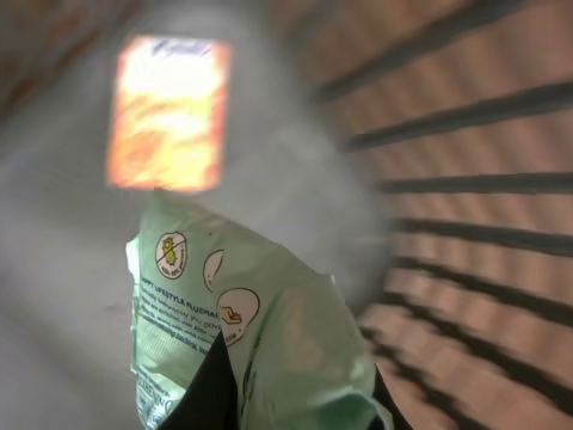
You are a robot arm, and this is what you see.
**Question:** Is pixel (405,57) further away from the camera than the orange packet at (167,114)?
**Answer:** No.

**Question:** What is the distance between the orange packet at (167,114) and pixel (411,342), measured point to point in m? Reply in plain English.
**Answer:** The distance is about 0.189 meters.

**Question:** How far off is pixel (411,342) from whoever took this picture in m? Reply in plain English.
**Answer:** 0.229 meters.

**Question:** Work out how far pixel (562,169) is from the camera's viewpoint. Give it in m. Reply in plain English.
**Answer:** It's roughly 0.137 meters from the lens.

